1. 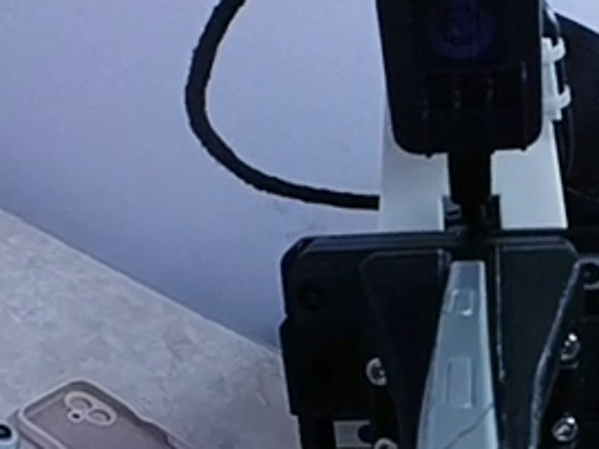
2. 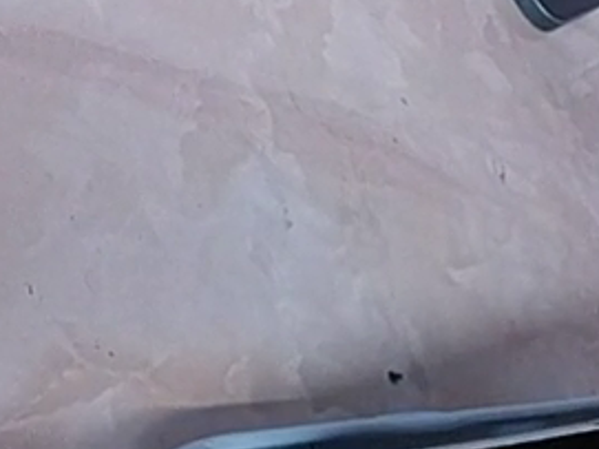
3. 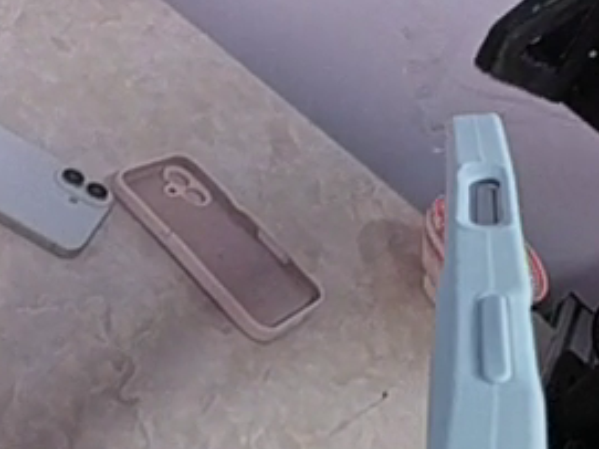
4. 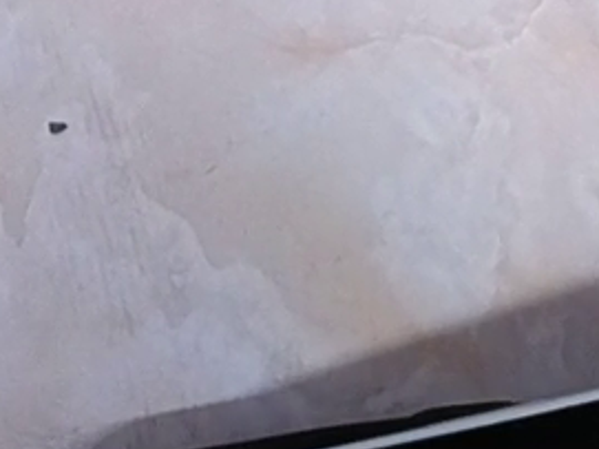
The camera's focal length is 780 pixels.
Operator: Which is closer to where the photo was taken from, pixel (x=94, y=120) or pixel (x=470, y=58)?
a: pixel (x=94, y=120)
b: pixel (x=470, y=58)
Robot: a: pixel (x=94, y=120)
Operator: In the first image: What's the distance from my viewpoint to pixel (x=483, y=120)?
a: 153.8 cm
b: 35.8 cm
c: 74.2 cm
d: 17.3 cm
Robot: d: 17.3 cm
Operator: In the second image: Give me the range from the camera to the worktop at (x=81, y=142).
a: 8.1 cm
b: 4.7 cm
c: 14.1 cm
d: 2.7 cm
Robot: c: 14.1 cm
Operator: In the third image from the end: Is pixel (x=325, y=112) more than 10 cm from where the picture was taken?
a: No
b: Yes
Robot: b: Yes
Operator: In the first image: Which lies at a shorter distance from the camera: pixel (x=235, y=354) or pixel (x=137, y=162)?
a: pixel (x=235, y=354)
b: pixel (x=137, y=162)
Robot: a: pixel (x=235, y=354)
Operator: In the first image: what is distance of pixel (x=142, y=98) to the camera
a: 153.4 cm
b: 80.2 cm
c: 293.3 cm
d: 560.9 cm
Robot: b: 80.2 cm
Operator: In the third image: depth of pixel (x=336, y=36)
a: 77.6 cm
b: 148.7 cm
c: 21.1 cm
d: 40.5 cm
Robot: a: 77.6 cm
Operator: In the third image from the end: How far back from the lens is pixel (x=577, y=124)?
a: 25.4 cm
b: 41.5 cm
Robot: a: 25.4 cm
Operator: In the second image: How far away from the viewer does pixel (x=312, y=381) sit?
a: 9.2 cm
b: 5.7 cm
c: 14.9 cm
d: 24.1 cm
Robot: c: 14.9 cm
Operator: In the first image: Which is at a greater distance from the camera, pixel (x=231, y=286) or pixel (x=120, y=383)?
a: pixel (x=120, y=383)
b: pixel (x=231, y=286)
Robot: b: pixel (x=231, y=286)
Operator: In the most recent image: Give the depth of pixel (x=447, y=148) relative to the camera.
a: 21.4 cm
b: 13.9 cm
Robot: b: 13.9 cm
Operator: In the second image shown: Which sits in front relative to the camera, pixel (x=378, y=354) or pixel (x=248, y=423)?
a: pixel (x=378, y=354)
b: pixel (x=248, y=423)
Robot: b: pixel (x=248, y=423)
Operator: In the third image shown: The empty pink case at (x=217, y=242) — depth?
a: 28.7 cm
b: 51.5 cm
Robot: b: 51.5 cm
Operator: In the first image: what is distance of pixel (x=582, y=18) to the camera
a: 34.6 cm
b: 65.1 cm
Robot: b: 65.1 cm
